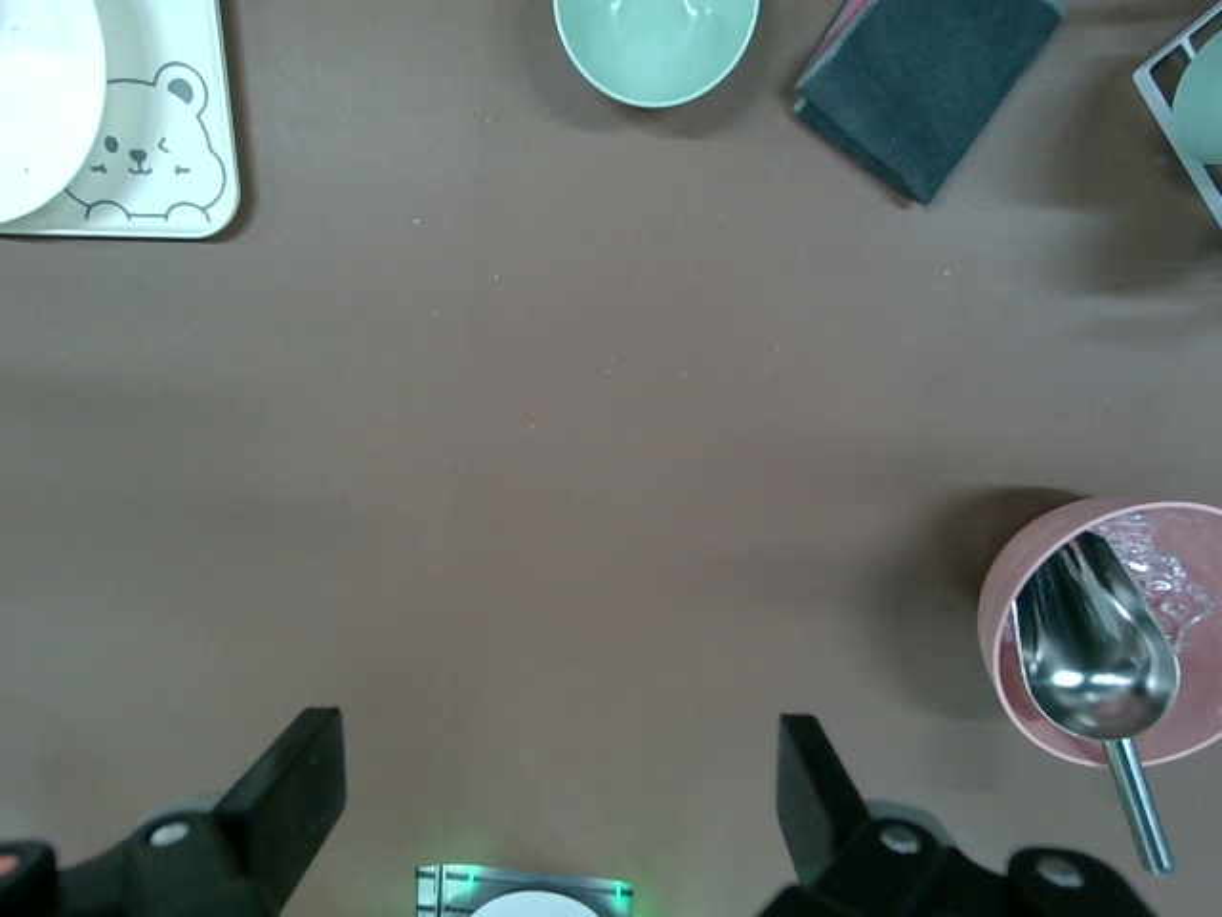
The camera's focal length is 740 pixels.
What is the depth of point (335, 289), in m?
0.53
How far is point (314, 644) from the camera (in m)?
0.61
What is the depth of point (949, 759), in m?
0.63
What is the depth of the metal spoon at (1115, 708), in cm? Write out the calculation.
Real size ≈ 8.2 cm
Edge pixels: (1074, 733), (1179, 670)
Apparent size = √((1179 − 1074)² + (733 − 670)²) = 122 px
Distance from the camera = focal length × real size / apparent size = 740 × 8.2 / 122 = 49.7 cm
